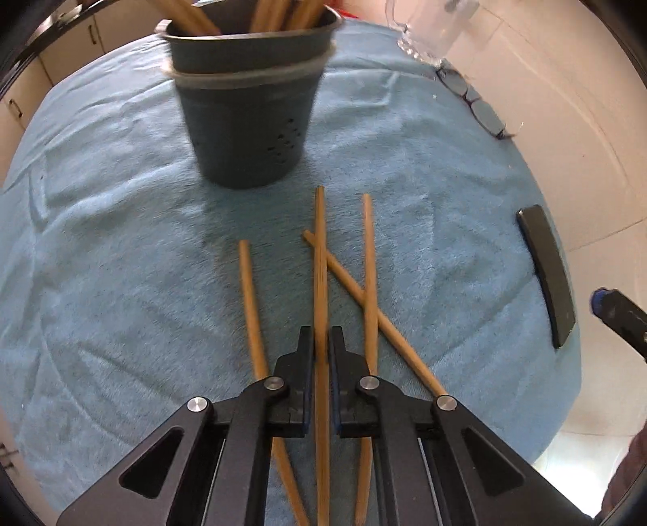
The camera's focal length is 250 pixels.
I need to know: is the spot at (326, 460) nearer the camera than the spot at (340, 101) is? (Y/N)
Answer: Y.
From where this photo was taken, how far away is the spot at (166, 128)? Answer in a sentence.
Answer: Measured from the camera, the spot at (166, 128) is 5.6 inches away.
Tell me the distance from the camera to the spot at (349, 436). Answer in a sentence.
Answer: The depth of the spot at (349, 436) is 2.7 inches.
